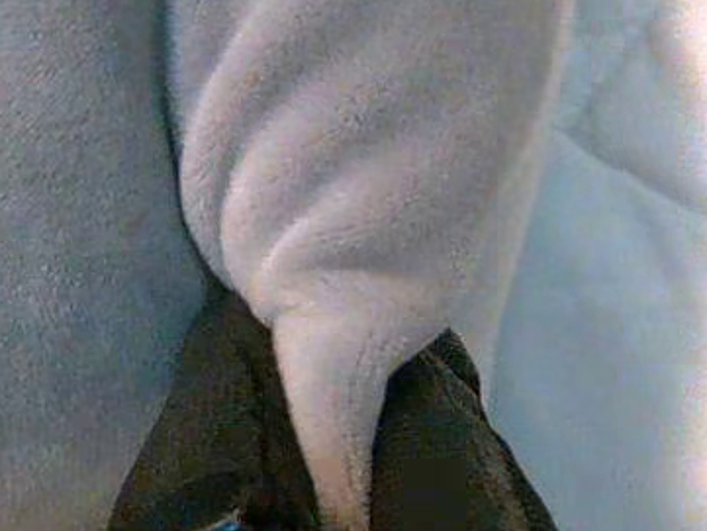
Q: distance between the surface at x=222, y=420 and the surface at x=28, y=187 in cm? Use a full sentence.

The Euclidean distance from the surface at x=222, y=420 to the surface at x=28, y=187 measures 3.3 cm.

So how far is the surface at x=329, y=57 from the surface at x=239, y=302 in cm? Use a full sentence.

The vector from the surface at x=329, y=57 to the surface at x=239, y=302 has a length of 2.6 cm.

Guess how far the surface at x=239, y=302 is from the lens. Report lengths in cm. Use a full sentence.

The surface at x=239, y=302 appears at a camera distance of 8.1 cm.

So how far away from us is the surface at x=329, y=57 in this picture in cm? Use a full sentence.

The camera sees the surface at x=329, y=57 at a depth of 8.0 cm.

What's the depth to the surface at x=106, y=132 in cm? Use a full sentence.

The z-distance from the camera to the surface at x=106, y=132 is 8.2 cm.

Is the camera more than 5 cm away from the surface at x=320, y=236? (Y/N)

Y

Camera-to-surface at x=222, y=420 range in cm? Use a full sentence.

Seen from the camera, the surface at x=222, y=420 lies at a depth of 6.7 cm.

